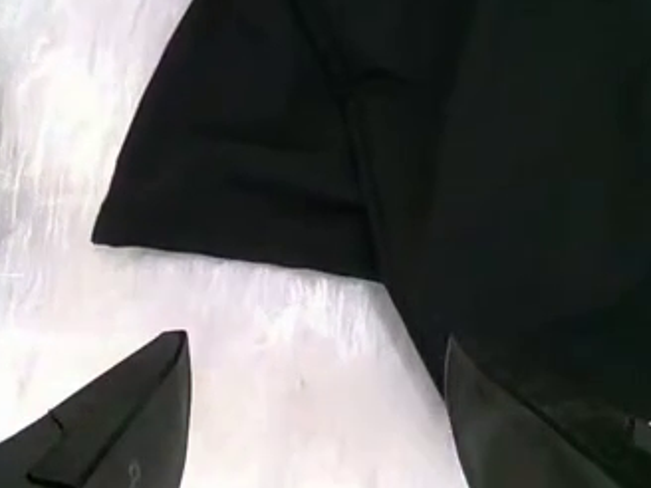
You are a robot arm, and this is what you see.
Prompt: What's the range from the camera to the spot at pixel (159, 92)?
Response: 22.0 cm.

Prompt: Give me the range from the camera to the spot at pixel (578, 300).
Response: 21.0 cm.

Prompt: From the camera, how far is the spot at pixel (515, 123)?
Response: 21.7 cm.

Prompt: the depth at the spot at pixel (475, 288)?
Response: 21.2 cm.

Prompt: The spot at pixel (253, 36) — depth?
Response: 22.2 cm.

Prompt: In the actual world, the spot at pixel (515, 123) is how far from the spot at pixel (578, 300)?
Response: 6.0 cm.

Prompt: Tell me the distance from the camera to the spot at pixel (80, 127).
Response: 22.9 cm.

